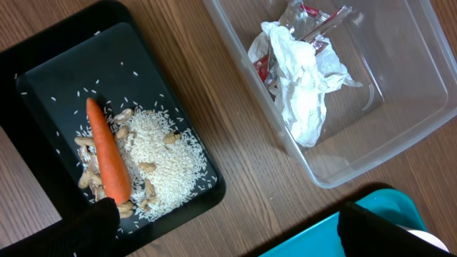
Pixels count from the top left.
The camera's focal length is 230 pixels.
> If the hand keeps moving straight where it points, how far until the fingertips are level with the black tray at [56, 64] (centimetres)? Tell me briefly.
Looks like 22.6 centimeters.
> lateral offset of the teal tray at [389, 203] from the gripper fingers (centimetres)? Tell me briefly.
Probably 23.2 centimeters to the right.
> In the tool frame, where vertically is the black tray at [56, 64] compared with the gripper's line of pointing (centimetres)? Tell me briefly.
About 1.8 centimeters up.
> Along the approach vector, what's the offset from the TCP to the teal tray at [389, 203] (centimetres)? Tell me briefly.
18.2 centimeters along the approach axis.
